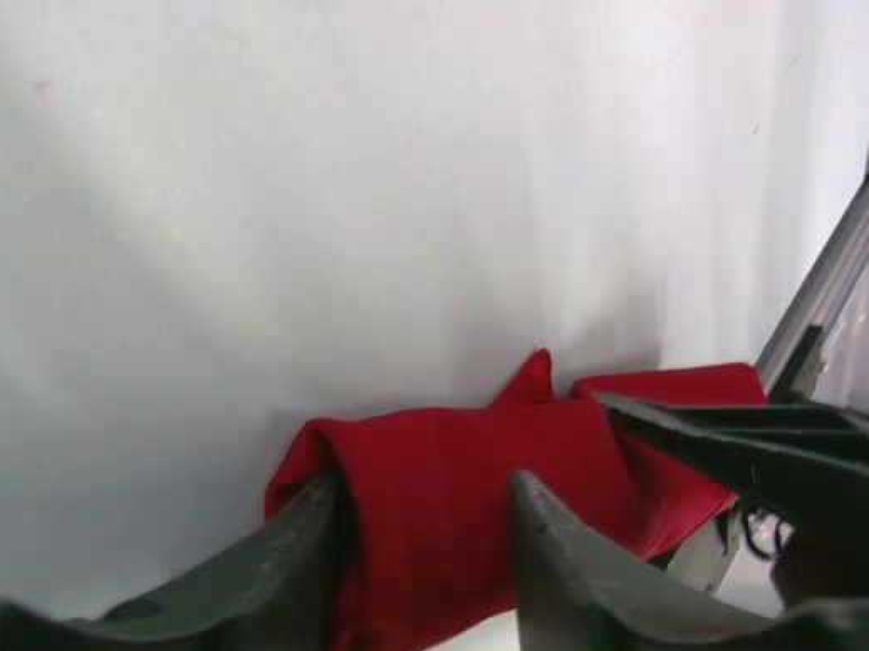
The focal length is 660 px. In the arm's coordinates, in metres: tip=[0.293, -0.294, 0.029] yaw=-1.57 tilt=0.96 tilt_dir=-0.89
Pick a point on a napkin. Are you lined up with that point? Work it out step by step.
Napkin: pixel (445, 487)
Where the gripper would land if lowered vertically: (414, 482)
Gap right in the picture ≈ 0.008 m
Gap up in the picture ≈ -0.004 m
Picture right, in the arm's axes = (cos(yaw), sin(yaw)) = (cos(-1.57), sin(-1.57)) = (0.001, -1.000)
Picture up, in the arm's axes = (-sin(yaw), cos(yaw)) = (1.000, 0.001)
Move = gap right × picture right + gap up × picture up = 0.008 × (0.001, -1.000) + (-0.004) × (1.000, 0.001) = (-0.004, -0.008) m
New position = tip + move = (0.293, -0.294) + (-0.004, -0.008) = (0.289, -0.302) m
Distance to move = √((-0.004)² + (-0.008)²) = 0.009 m
Lined up (within 0.02 m)? 0.009 < 0.02, so yes
